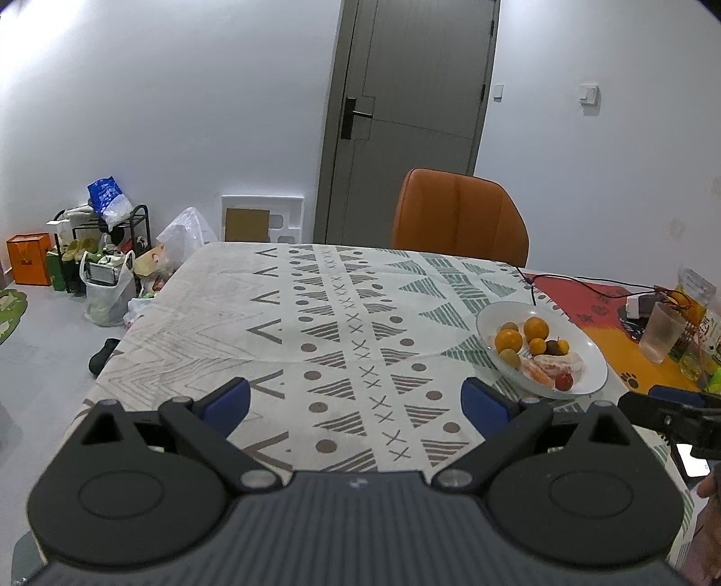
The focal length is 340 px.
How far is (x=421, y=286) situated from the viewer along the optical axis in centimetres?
56.9

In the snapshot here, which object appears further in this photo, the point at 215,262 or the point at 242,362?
the point at 215,262

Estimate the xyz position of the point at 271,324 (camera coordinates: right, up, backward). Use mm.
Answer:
(-107, -30, -411)

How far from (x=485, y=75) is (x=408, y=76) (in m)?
0.493

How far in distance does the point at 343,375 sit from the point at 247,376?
0.344 feet

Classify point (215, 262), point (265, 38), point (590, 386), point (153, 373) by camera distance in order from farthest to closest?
point (265, 38) → point (215, 262) → point (590, 386) → point (153, 373)

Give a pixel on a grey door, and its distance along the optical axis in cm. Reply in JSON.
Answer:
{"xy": [408, 134], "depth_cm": 168.8}

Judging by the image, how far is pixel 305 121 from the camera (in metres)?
1.576

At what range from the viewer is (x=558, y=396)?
32.6 cm

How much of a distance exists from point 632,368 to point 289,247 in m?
0.697

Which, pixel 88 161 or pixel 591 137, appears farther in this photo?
pixel 88 161

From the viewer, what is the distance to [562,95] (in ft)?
3.386

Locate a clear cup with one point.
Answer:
(662,331)

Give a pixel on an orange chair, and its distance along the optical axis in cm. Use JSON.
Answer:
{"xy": [459, 219], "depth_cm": 98.8}

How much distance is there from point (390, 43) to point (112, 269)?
186.0 centimetres

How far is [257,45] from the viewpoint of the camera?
1.308 metres

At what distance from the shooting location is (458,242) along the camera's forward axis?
1.008 metres

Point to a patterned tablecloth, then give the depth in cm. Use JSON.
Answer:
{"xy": [325, 324], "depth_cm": 42.8}

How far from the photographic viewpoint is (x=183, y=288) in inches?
18.33

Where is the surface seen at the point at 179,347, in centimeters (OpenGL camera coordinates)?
(-20.8, -5.5, -35.1)

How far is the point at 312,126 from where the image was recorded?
5.241ft
